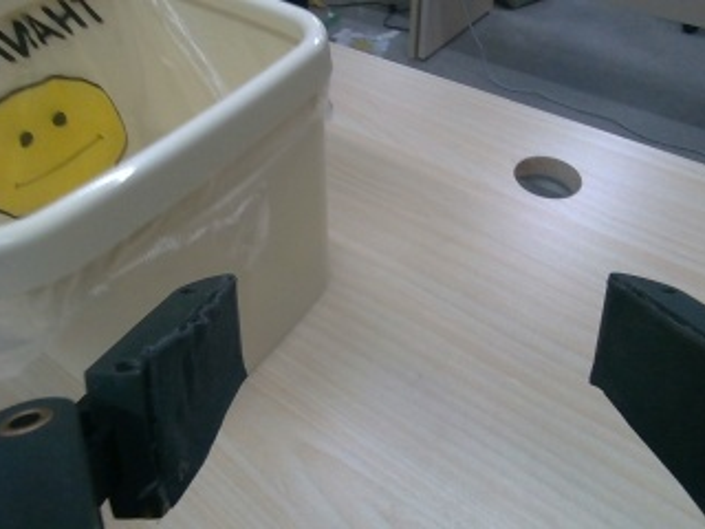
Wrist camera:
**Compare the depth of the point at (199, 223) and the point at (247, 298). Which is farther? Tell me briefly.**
The point at (247, 298), it's more distant.

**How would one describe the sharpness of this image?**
Somewhat soft and low in detail.

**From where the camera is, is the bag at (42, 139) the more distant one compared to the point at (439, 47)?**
no

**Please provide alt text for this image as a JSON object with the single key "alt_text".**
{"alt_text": "A cream-coloured bin with a clear plastic liner and a yellow smiley face stands on a light wood-grain table, with two dark gripper fingers in the foreground."}

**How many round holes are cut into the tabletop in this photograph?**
There is one round hole visible in the tabletop.

